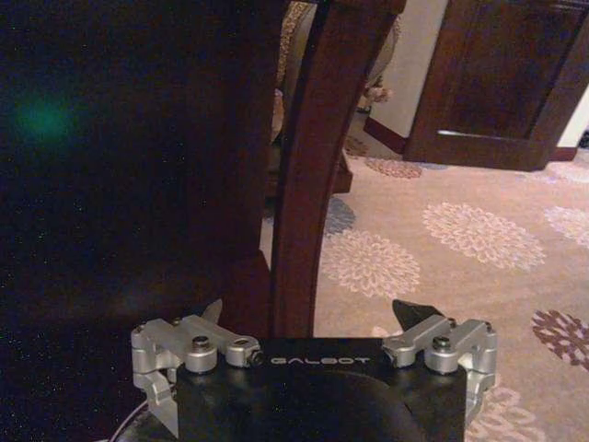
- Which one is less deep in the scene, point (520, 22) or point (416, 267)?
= point (416, 267)
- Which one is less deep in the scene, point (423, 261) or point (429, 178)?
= point (423, 261)
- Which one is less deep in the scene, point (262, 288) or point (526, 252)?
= point (262, 288)
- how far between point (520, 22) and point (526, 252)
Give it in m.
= 1.09
